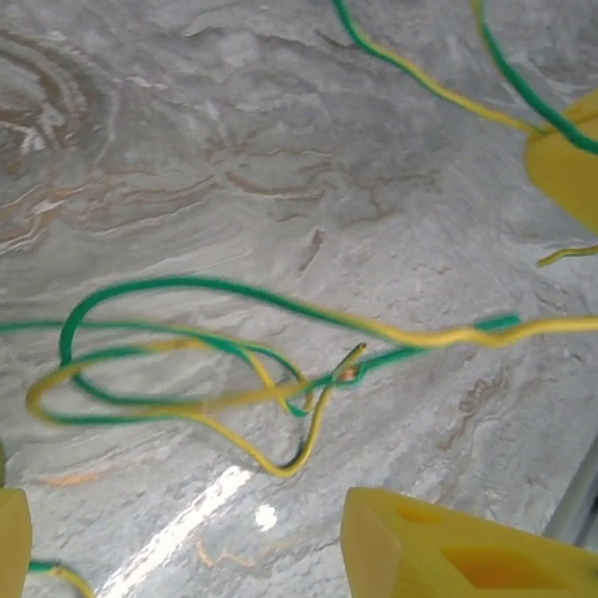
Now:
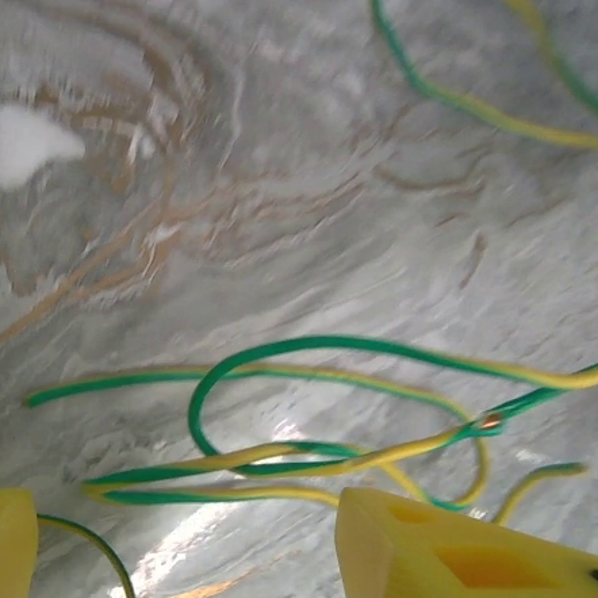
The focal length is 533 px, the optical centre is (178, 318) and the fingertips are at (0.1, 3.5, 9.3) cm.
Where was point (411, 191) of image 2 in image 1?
[258, 193]
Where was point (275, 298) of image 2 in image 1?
[138, 262]
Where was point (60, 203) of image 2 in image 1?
out of view
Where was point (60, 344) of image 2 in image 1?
out of view
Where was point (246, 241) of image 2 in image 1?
[116, 218]
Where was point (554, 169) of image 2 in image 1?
[384, 188]
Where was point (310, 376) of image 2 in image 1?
[164, 328]
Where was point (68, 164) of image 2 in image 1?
out of view
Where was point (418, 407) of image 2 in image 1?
[262, 358]
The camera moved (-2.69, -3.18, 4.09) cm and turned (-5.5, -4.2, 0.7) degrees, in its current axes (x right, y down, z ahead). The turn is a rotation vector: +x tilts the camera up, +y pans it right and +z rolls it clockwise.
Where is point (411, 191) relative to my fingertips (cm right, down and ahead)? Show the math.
Match in image 1: (258, 193)
Lens distortion: small
With the camera's turn undone = (258, 193) rotated by (5.5, 4.2, -0.7) degrees = (299, 134)
Disparity in x = 299 - 411 = -112 px
Pixels from centre = 299 - 178 = 121 px
Depth = (focal length * move right - pixels from centre * move ahead) / disparity = (533 * (-2.69) - 121 * 4.09) / (-112) = (-1433.77 - 494.89) / (-112) = -1928.66 / (-112) = 17.2 cm
Right of the camera = (x - centre x) * depth / focal length = (411 - 178) * 17.2 / 533 = 7.5 cm
Down from the camera = (y - centre y) * depth / focal length = (191 - 318) * 17.2 / 533 = -4.1 cm
Offset = (right, down, depth) - fingertips = (7.5, -4.1, 17.2) - (0.1, 3.5, 9.3) = (7.4, -7.6, 7.9) cm
Would the fingertips close on that exact spot? no
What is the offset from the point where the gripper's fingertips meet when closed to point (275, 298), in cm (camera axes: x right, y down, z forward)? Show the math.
Match in image 1: (138, 262)
Lens distortion: small
With the camera's turn undone = (138, 262) rotated by (5.5, 4.2, -0.7) degrees = (176, 210)
Disparity in x = 176 - 275 = -99 px
Pixels from centre = 176 - 178 = -2 px
Depth = (focal length * move right - pixels from centre * move ahead) / disparity = (533 * (-2.69) - (-2) * 4.09) / (-99) = (-1433.77 - (-8.18)) / (-99) = -1425.59 / (-99) = 14.4 cm
Right of the camera = (x - centre x) * depth / focal length = (275 - 178) * 14.4 / 533 = 2.6 cm
Down from the camera = (y - centre y) * depth / focal length = (298 - 318) * 14.4 / 533 = -0.5 cm
Offset = (right, down, depth) - fingertips = (2.6, -0.5, 14.4) - (0.1, 3.5, 9.3) = (2.5, -4.0, 5.1) cm
Would the fingertips close on that exact spot? no
